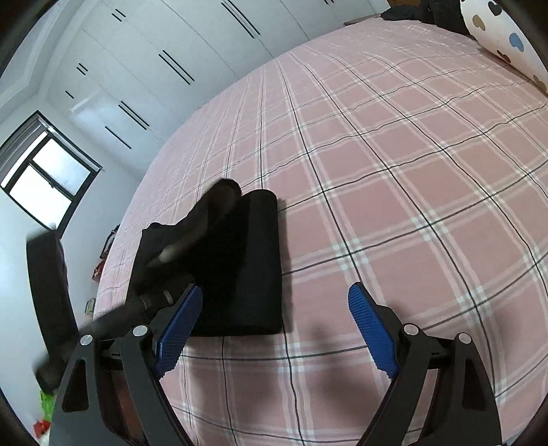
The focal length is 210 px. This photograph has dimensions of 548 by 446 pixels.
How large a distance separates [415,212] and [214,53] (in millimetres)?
2116

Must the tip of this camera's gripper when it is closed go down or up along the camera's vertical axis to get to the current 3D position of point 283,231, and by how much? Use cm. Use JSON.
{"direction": "up", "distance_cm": 3.5}

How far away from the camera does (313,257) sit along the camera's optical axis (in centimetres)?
22.3

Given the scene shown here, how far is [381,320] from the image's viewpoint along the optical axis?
0.262 feet

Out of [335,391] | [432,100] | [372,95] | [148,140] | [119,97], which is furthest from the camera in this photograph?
[148,140]

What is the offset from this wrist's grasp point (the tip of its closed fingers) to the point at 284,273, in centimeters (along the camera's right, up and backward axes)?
(0.9, -1.3, -10.3)

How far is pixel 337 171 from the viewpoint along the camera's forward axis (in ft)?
0.863

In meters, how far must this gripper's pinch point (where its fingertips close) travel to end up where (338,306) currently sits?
0.084

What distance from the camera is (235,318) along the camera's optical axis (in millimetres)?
205

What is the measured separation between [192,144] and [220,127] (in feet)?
0.557

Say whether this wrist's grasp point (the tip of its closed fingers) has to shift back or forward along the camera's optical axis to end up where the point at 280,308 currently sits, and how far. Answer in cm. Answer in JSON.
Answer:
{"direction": "forward", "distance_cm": 7.6}

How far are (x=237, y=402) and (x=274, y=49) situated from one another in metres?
2.180

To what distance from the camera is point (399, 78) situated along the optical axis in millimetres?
287

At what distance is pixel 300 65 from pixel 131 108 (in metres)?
2.159

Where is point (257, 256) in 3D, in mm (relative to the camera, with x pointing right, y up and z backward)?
(-20, -30, -237)

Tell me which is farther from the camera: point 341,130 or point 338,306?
point 341,130

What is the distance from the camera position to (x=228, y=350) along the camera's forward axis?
21.8cm

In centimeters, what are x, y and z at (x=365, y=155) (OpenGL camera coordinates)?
(11.9, 9.7, -24.9)

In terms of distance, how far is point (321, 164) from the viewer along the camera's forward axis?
11.22 inches

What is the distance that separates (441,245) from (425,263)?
23 millimetres

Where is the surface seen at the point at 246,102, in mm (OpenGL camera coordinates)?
(-102, 450, -650)

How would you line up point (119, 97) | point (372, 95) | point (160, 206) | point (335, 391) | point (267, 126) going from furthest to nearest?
1. point (119, 97)
2. point (160, 206)
3. point (267, 126)
4. point (372, 95)
5. point (335, 391)

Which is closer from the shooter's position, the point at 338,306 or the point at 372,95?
the point at 338,306

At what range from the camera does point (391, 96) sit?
0.277m

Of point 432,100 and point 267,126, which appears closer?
point 432,100

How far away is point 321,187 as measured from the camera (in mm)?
265

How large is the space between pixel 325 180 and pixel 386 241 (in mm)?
120
